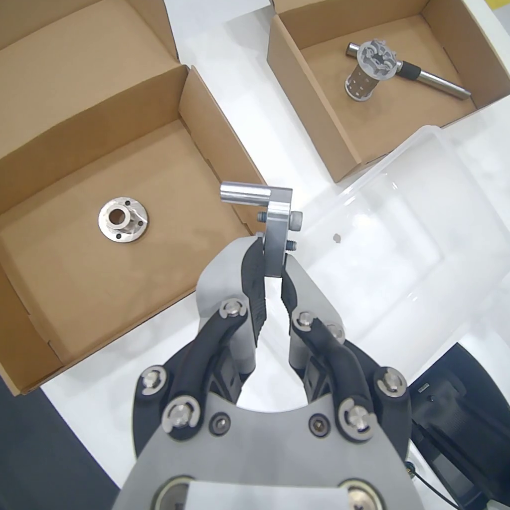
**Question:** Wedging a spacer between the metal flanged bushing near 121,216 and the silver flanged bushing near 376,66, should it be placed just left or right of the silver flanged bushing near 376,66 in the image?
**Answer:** Left.

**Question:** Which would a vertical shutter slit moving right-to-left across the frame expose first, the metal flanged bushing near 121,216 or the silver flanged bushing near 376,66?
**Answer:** The silver flanged bushing.

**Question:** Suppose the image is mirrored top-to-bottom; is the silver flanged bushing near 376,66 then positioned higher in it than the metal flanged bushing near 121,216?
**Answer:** No.

